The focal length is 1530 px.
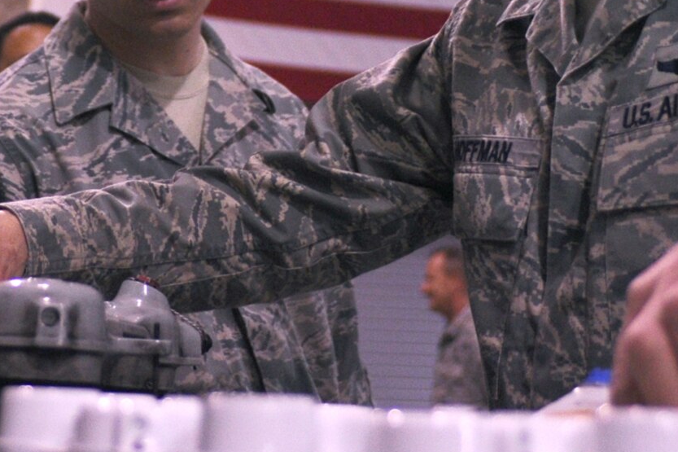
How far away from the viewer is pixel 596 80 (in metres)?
1.44

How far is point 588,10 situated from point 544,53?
8cm

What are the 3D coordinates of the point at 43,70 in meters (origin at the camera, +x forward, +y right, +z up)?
(2.26, -0.44, 0.23)

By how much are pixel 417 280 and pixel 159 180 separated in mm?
6186

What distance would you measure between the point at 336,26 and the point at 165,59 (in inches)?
177

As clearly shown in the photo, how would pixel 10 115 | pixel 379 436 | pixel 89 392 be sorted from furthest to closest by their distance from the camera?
pixel 10 115 > pixel 89 392 > pixel 379 436

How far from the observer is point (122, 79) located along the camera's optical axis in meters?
2.28

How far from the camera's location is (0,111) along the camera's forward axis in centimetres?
214

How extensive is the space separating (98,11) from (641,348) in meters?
1.67

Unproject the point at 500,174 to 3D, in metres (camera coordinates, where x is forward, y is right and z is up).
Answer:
(1.49, 0.16, 0.05)

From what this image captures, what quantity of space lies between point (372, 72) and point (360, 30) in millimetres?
5260

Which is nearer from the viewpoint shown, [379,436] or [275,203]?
[379,436]

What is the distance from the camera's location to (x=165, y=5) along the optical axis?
2.27m

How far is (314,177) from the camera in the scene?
1566 millimetres

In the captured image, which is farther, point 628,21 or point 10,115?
point 10,115

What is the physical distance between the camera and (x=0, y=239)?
137cm

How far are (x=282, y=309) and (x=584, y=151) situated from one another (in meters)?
0.86

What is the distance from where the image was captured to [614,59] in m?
1.44

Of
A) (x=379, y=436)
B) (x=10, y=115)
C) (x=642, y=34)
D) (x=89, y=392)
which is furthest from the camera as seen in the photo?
(x=10, y=115)

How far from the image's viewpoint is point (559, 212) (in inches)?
56.4

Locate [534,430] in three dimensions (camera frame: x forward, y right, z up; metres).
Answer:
(0.63, 0.08, -0.08)

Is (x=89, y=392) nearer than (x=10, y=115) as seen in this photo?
Yes

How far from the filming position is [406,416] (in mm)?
628
